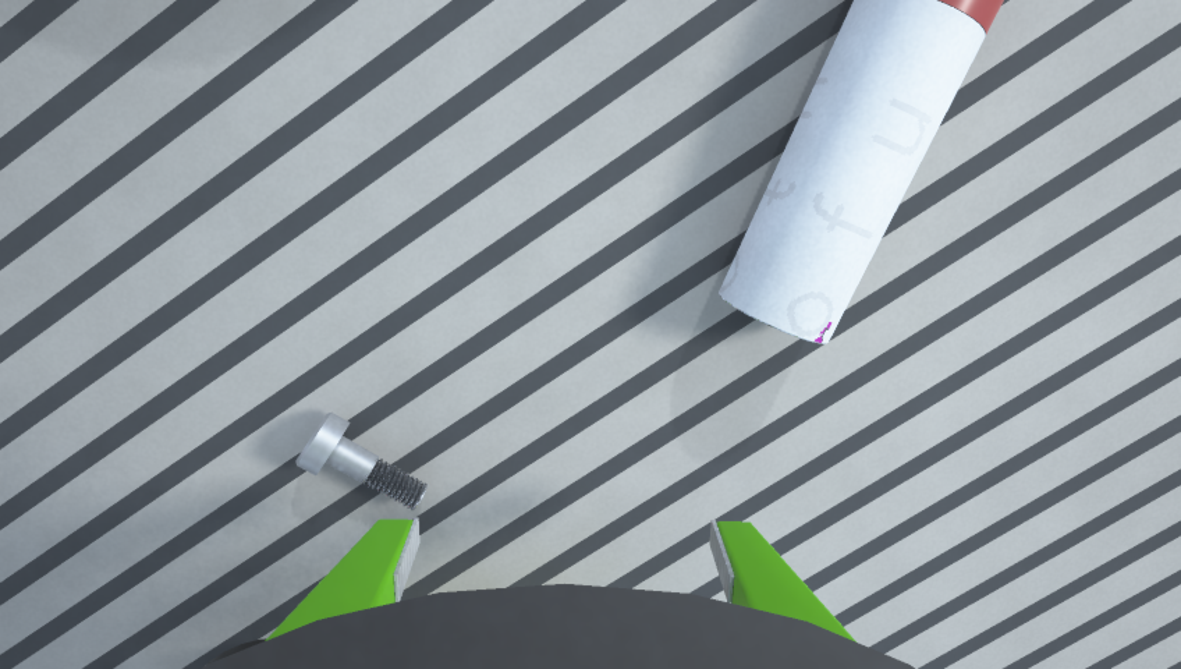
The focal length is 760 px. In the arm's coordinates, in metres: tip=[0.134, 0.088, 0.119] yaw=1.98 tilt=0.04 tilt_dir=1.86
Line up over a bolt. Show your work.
Bolt: pixel (358, 463)
Spot straight below the gripper: (561, 455)
Offset right in the picture ~ -0.038 m
Offset up in the picture ~ 0.002 m
Picture right, in the arm's axes = (cos(yaw), sin(yaw)) = (cos(1.98), sin(1.98)) = (-0.398, 0.917)
Picture up, in the arm's axes = (-sin(yaw), cos(yaw)) = (-0.917, -0.398)
Move = offset right * picture right + offset up * picture up = -0.038 * (-0.398, 0.917) + 0.002 * (-0.917, -0.398) = (0.013, -0.036) m
New position = tip + move = (0.134, 0.088) + (0.013, -0.036) = (0.147, 0.052) m
Distance to move = sqrt(0.013**2 + (-0.036)**2) = 0.038 m
Already lined up (within 0.02 m)? 0.038 >= 0.02, so no
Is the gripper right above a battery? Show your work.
Battery: pixel (853, 159)
Spot straight below the gripper: (561, 455)
Offset right in the picture ~ 0.044 m
Offset up in the picture ~ 0.059 m
Picture right, in the arm's axes = (cos(yaw), sin(yaw)) = (cos(1.98), sin(1.98)) = (-0.398, 0.917)
Picture up, in the arm's axes = (-sin(yaw), cos(yaw)) = (-0.917, -0.398)
Move = offset right * picture right + offset up * picture up = 0.044 * (-0.398, 0.917) + 0.059 * (-0.917, -0.398) = (-0.072, 0.017) m
New position = tip + move = (0.134, 0.088) + (-0.072, 0.017) = (0.062, 0.105) m
Distance to move = sqrt((-0.072)**2 + 0.017**2) = 0.074 m
Lined up (within 0.02 m)? 0.074 >= 0.02, so no
